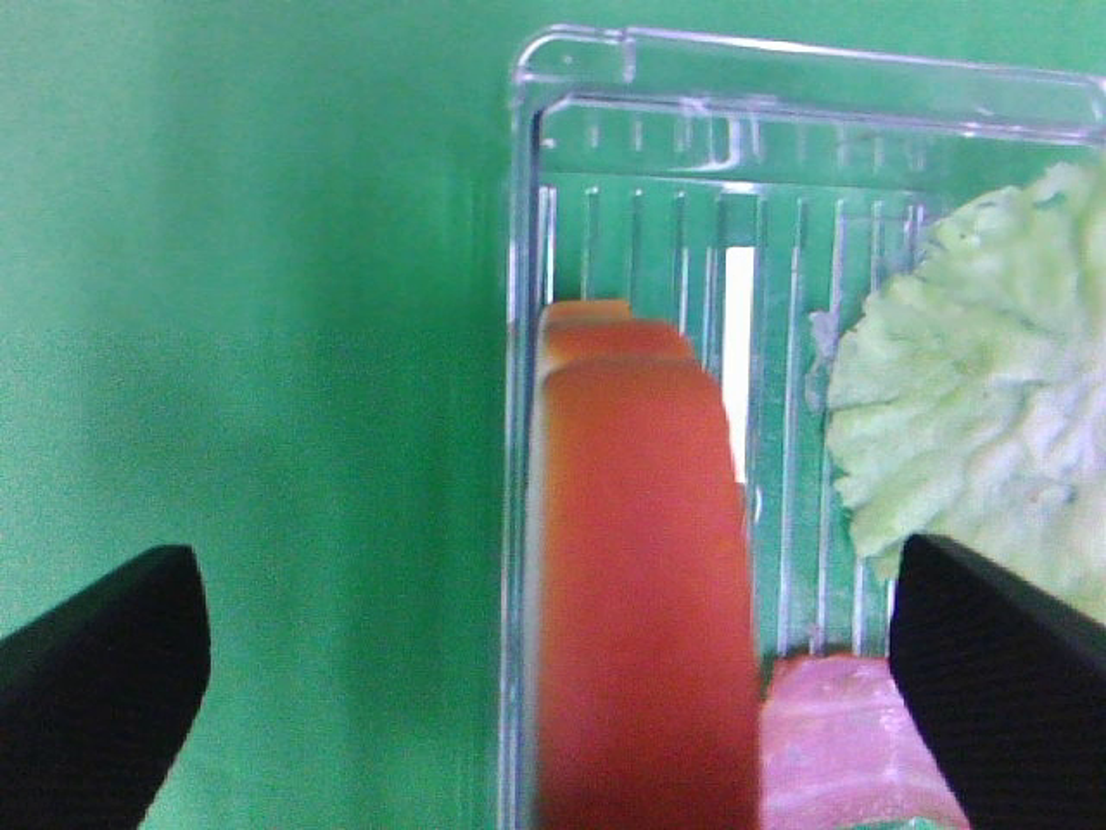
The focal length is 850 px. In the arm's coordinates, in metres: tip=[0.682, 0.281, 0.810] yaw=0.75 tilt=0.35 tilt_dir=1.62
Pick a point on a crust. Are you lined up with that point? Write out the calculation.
Crust: at (641, 571)
Spot straight below the gripper: (549, 601)
Error right in the image ≈ -0.002 m
Error up in the image ≈ 0.018 m
Image right, in the arm's axes = (cos(yaw), sin(yaw)) = (cos(0.75), sin(0.75)) = (0.732, 0.682)
Image up, in the arm's axes = (-sin(yaw), cos(yaw)) = (-0.682, 0.732)
Move = error right · image right + error up · image up = -0.002 · (0.732, 0.682) + 0.018 · (-0.682, 0.732) = (-0.014, 0.012) m
Target = tip + move = (0.682, 0.281) + (-0.014, 0.012) = (0.668, 0.293) m
Distance to move = √((-0.014)² + 0.012²) = 0.018 m
Lined up (within 0.02 m)? 0.018 < 0.02, so yes
